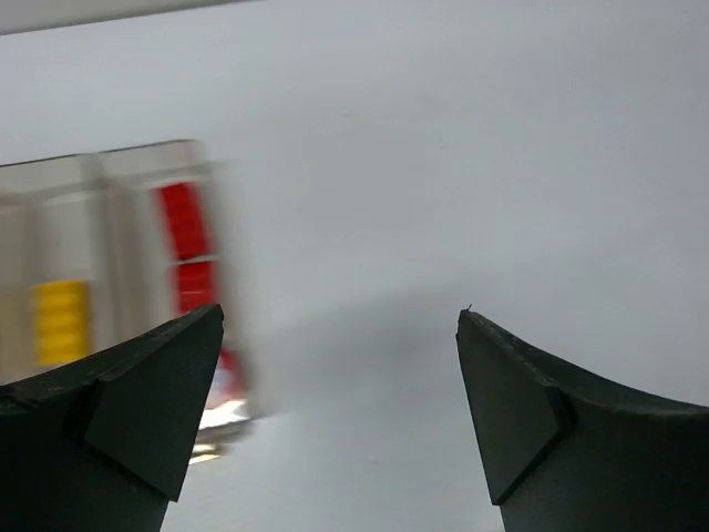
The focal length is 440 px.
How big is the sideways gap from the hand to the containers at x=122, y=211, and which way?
19.9cm left.
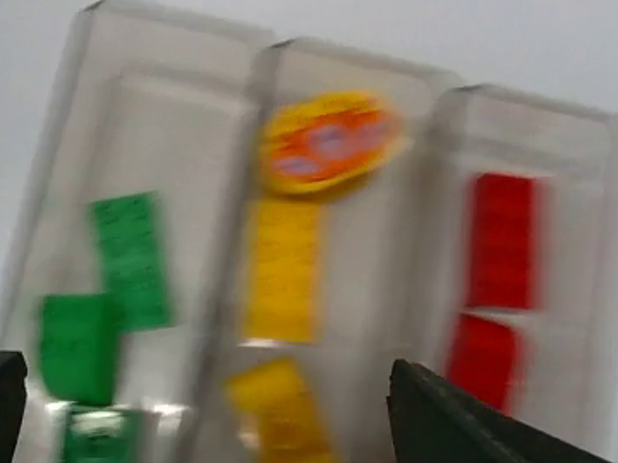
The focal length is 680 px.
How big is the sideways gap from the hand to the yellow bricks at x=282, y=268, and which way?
2.9cm right.
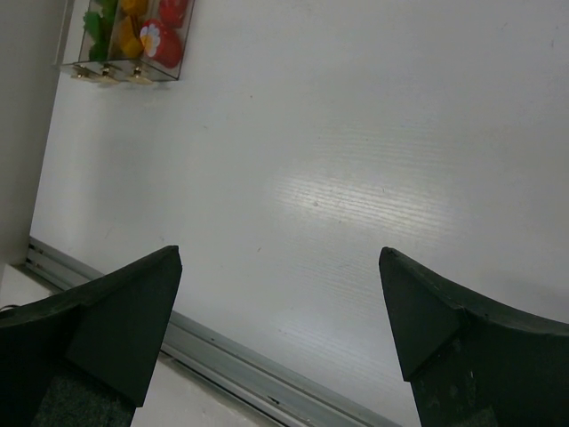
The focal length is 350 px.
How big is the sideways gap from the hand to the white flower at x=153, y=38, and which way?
18.4cm left.
